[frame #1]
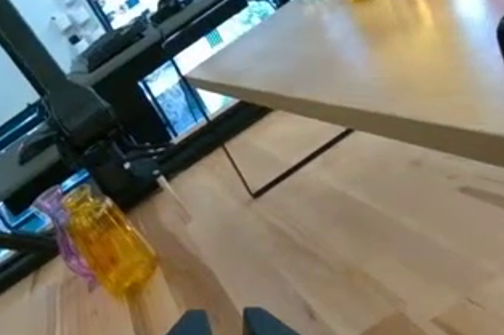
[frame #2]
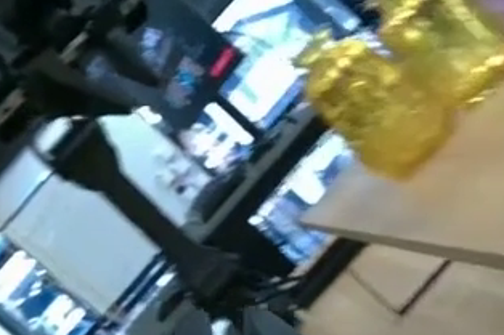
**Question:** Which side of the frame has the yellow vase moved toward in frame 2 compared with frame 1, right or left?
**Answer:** right

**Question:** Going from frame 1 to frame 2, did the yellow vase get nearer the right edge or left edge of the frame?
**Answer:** right edge

